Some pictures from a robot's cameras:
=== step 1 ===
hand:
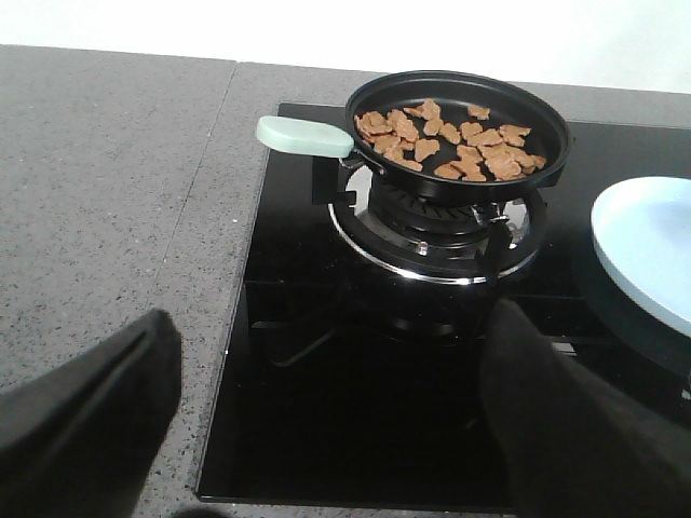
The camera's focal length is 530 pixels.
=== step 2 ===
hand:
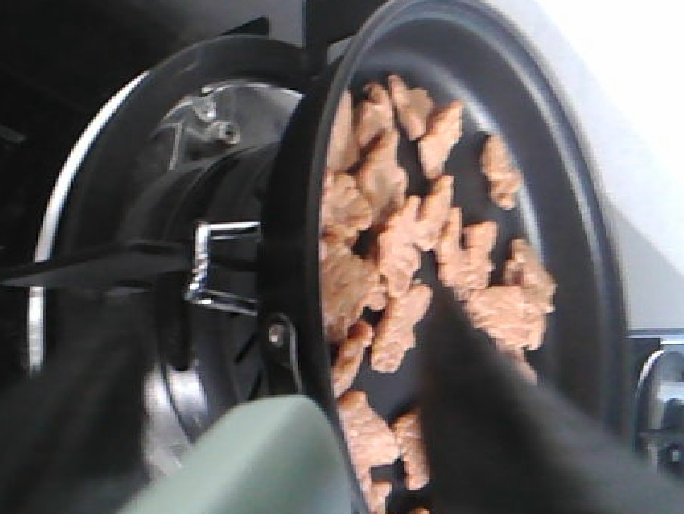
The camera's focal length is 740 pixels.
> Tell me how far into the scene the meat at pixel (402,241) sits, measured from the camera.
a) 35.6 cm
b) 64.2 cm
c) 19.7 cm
c
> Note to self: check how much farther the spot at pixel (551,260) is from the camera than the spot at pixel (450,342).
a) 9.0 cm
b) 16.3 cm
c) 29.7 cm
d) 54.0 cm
b
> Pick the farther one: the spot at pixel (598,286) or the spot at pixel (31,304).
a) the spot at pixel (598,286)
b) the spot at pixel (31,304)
a
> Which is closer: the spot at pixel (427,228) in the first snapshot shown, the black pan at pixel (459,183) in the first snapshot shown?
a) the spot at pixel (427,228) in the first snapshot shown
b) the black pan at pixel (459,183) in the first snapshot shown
b
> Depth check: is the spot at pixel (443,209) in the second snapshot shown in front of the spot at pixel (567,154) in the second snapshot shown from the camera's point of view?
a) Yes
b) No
a
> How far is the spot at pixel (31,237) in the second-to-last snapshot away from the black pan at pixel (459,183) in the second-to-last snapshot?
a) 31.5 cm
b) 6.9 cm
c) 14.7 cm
a
